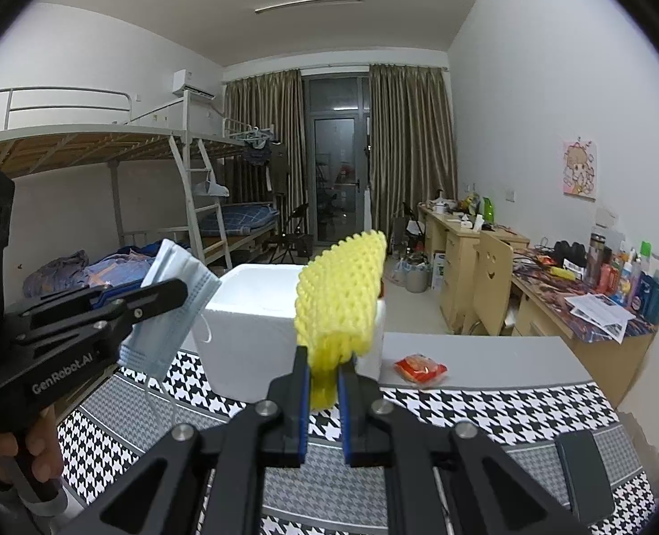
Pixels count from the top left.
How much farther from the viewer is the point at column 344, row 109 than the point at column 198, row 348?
320 cm
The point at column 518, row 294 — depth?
96 cm
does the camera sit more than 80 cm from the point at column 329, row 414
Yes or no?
No
